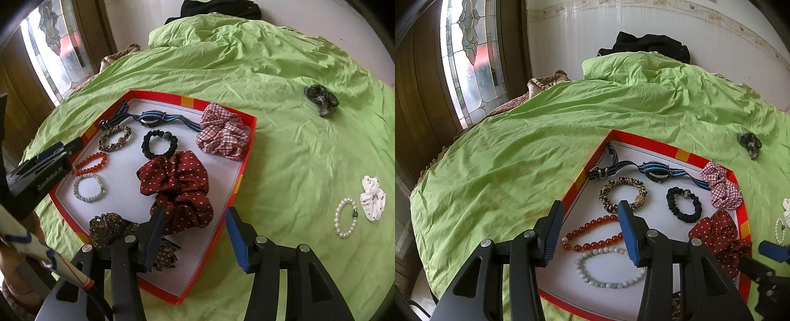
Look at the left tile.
Work out how far the dark red dotted scrunchie at <178, 188> is from the camera's viewpoint. Reply in plain English. Answer: The distance between the lens and the dark red dotted scrunchie at <178, 188> is 156mm.
Planning a pinch grasp: is the checked scrunchie at <222, 138> narrower than the 120mm finger gap? (yes/no) Answer: Yes.
In this image, which is closer: the checked scrunchie at <222, 138> or the red-rimmed box at <160, 95>? Reply in plain English. Answer: Of the checked scrunchie at <222, 138> and the red-rimmed box at <160, 95>, the lower depth value goes to the checked scrunchie.
What distance separates the sheet at <284, 148> from the camera? Reply in plain English. Answer: The estimated depth of the sheet at <284, 148> from the camera is 212mm.
